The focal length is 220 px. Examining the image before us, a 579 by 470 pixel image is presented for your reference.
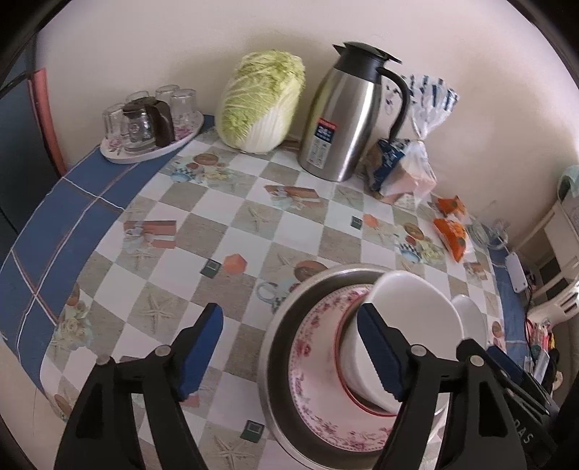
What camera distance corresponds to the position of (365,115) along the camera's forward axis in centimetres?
31.8

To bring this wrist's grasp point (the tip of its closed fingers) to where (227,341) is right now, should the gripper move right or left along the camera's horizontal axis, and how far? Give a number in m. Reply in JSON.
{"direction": "left", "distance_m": 0.068}

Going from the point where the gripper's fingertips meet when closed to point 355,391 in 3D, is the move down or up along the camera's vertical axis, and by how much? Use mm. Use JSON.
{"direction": "down", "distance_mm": 65}

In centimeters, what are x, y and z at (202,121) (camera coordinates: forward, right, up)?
(44.8, -21.0, 31.1)

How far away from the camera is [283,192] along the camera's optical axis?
1.220 ft

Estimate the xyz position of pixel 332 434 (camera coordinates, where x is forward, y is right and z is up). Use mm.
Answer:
(147, 40, -170)

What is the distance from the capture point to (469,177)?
1.414 feet

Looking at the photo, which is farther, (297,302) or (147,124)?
(147,124)

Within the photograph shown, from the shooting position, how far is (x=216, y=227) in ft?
1.007

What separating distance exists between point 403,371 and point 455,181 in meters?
0.615

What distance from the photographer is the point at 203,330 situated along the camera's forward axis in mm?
83

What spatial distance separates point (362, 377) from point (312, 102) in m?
0.410

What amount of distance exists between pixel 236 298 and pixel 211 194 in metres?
0.181

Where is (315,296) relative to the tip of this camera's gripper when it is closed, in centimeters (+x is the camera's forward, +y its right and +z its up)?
(8.6, 2.7, -1.3)

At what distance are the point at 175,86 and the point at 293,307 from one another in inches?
23.38

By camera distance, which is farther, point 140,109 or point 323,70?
point 323,70

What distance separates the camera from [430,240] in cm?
38.8

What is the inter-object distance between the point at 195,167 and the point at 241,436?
421 mm

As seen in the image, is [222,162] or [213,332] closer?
[213,332]

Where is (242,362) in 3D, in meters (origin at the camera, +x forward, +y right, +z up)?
(0.216, -0.050, -0.124)

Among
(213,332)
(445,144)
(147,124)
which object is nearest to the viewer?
(213,332)

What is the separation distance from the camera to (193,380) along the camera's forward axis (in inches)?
2.56

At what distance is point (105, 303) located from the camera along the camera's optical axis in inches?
8.17

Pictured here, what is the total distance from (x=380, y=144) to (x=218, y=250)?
362 mm

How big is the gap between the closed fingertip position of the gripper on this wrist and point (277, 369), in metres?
0.080

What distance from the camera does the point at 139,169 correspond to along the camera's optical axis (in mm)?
343

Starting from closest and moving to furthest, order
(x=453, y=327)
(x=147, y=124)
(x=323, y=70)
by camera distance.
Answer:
1. (x=453, y=327)
2. (x=147, y=124)
3. (x=323, y=70)
